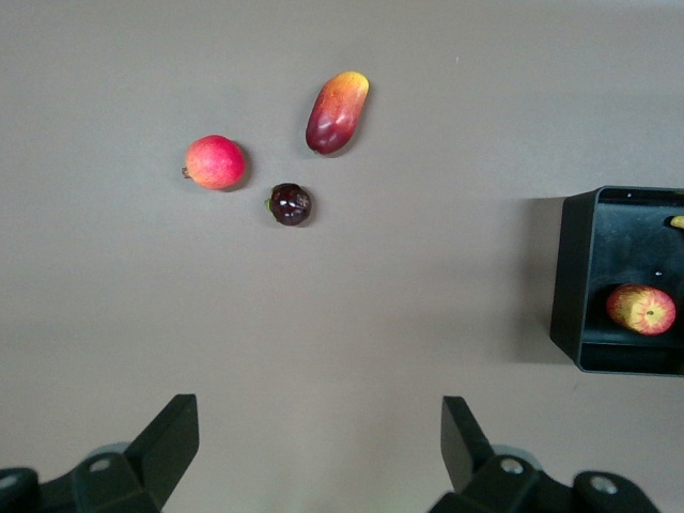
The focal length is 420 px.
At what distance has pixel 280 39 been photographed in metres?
0.600

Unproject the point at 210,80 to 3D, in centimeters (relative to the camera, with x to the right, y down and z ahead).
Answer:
(-20.1, -26.8, 61.1)

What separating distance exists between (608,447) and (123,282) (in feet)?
2.675

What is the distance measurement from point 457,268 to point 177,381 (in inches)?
18.94

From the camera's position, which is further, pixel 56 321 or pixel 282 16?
pixel 56 321

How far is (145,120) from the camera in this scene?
62.1 cm

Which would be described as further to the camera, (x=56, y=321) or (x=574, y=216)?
(x=56, y=321)

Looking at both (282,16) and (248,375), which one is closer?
(282,16)

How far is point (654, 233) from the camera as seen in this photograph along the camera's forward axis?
0.614 meters

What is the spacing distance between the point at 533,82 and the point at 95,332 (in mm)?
776

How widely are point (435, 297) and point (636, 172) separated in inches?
13.64

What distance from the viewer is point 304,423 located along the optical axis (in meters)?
0.669

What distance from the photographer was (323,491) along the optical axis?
68.2cm

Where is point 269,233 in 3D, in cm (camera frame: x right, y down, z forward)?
(-11.5, -4.2, 63.4)

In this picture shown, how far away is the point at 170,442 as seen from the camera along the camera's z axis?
0.417 feet

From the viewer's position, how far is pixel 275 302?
25.47 inches

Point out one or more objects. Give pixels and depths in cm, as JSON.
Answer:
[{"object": "apple", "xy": [642, 310], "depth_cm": 56.1}]

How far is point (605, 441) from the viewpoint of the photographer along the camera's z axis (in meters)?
0.654
